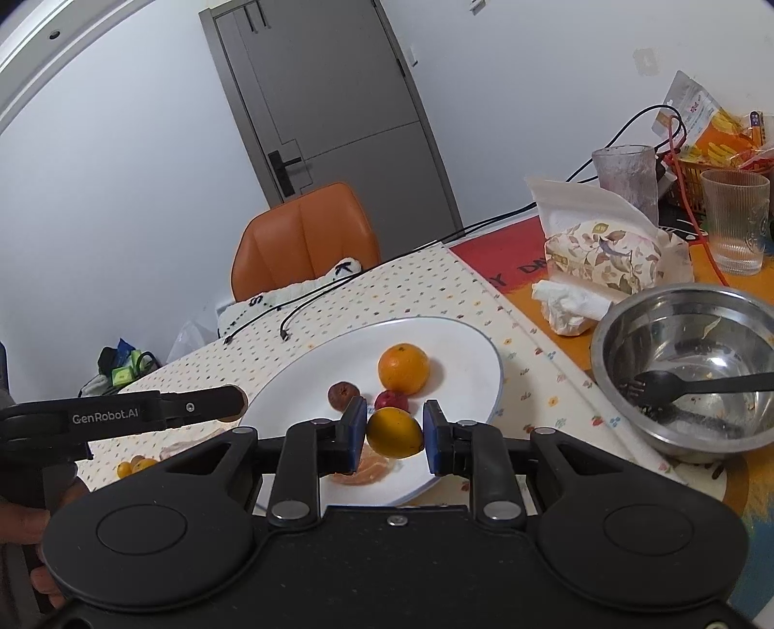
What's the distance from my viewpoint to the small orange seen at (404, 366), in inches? About 10.6in
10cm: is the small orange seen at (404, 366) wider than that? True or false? False
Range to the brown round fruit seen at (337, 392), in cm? About 28.2cm
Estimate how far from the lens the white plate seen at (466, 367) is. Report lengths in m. About 0.262m
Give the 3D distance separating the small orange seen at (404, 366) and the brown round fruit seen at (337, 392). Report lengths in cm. About 6.0cm
